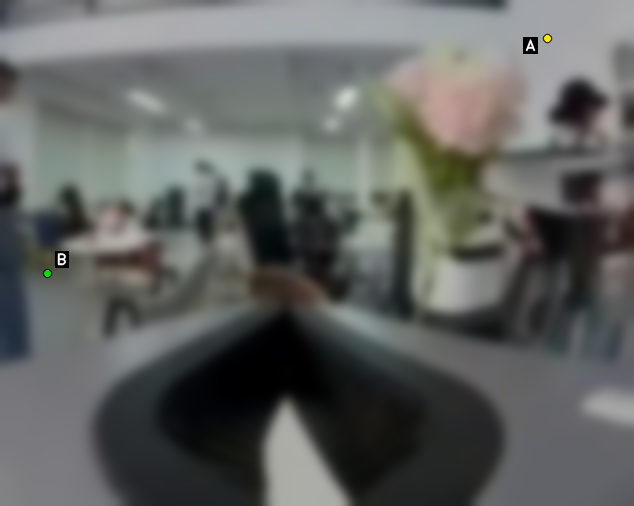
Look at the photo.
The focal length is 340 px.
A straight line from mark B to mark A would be 612 cm long.
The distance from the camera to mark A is 227 cm.
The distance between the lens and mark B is 374 cm.
